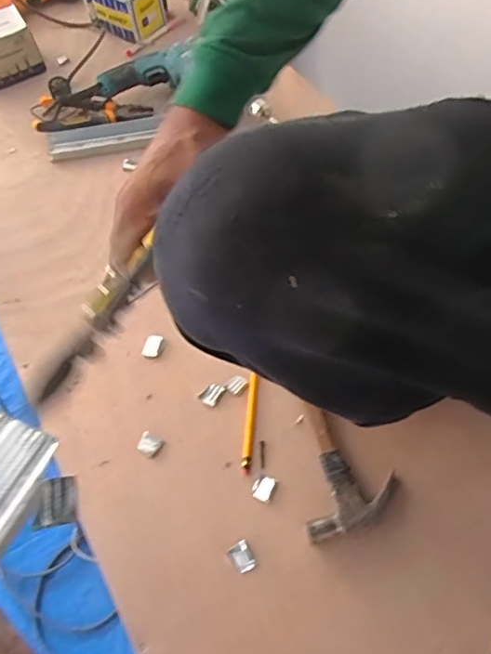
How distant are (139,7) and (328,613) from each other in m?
0.970

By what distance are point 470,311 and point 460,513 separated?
1.190 feet

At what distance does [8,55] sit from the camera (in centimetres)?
93.0

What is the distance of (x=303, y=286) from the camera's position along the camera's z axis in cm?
25.7

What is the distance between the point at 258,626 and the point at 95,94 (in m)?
0.788

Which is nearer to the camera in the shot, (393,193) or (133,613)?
(393,193)

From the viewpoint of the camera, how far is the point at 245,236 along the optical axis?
252 millimetres

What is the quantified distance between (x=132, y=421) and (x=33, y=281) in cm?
25.8

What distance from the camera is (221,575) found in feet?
1.820

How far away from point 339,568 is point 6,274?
56.1 centimetres

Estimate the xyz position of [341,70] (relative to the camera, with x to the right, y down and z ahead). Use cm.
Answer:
(8.3, -22.1, 46.9)

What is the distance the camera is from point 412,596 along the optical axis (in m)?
0.528

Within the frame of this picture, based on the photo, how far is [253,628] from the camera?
52.9cm

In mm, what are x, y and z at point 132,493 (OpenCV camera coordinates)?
(-122, 179, 603)

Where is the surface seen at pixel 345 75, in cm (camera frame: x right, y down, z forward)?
(8.6, -21.8, 47.2)

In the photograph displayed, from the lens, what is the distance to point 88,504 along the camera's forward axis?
598mm

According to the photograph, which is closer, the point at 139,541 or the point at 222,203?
the point at 222,203

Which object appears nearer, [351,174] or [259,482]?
[351,174]

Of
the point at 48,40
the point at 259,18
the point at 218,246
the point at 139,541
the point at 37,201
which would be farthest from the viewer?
the point at 48,40

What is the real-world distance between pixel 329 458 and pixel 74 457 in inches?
11.10

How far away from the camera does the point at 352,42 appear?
460 millimetres

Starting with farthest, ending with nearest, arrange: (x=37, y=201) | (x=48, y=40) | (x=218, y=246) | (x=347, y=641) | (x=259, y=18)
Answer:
(x=48, y=40) > (x=37, y=201) > (x=347, y=641) > (x=259, y=18) > (x=218, y=246)

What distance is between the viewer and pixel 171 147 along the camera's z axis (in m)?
0.406
